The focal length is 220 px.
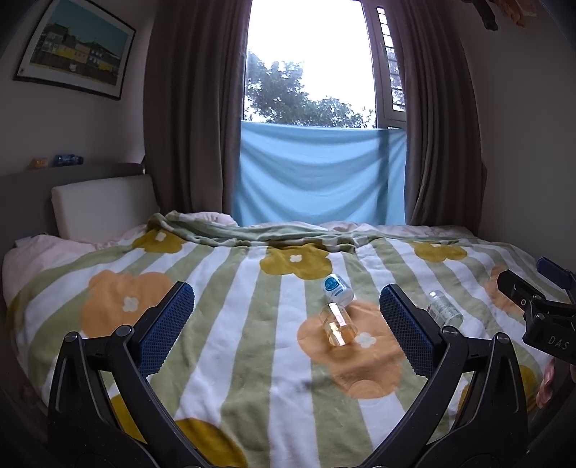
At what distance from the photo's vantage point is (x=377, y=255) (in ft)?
2.477

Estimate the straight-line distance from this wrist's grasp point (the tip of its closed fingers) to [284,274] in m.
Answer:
0.554

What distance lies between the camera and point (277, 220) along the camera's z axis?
1.358 metres

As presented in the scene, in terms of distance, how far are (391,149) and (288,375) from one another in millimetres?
1355

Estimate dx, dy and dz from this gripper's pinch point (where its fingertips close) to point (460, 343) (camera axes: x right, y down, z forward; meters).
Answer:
(0.064, 0.010, -0.077)

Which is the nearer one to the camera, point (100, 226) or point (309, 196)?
point (100, 226)

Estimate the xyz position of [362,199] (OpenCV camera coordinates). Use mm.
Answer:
(462, -135, 1324)

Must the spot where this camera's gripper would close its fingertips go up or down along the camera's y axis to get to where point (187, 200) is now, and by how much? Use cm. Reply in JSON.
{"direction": "up", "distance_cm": 14.9}

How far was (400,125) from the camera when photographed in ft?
3.968

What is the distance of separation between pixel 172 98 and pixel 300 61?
0.823 meters

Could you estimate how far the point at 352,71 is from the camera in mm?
1176

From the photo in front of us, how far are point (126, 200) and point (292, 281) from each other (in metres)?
0.866

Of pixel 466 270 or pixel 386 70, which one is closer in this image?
pixel 466 270

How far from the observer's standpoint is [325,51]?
114.1 centimetres

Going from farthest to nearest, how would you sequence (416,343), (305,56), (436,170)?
1. (305,56)
2. (436,170)
3. (416,343)

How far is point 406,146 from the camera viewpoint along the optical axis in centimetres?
114.3

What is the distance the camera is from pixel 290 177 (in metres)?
1.305

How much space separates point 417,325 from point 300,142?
1.294 m

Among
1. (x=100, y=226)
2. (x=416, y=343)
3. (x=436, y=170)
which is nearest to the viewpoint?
(x=416, y=343)

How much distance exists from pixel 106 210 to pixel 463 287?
4.454 feet

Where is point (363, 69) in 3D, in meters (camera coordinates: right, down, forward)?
(0.502, -1.013, 1.169)

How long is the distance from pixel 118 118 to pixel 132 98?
0.598 ft

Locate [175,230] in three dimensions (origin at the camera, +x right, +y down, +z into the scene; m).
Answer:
(-0.461, 0.039, 0.826)

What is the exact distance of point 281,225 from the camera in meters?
0.955

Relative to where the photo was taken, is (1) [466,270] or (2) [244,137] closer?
(1) [466,270]

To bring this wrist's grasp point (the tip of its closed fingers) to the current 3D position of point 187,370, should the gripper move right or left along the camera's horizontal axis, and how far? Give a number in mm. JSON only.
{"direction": "left", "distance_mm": 176}

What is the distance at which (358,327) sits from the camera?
43.8 centimetres
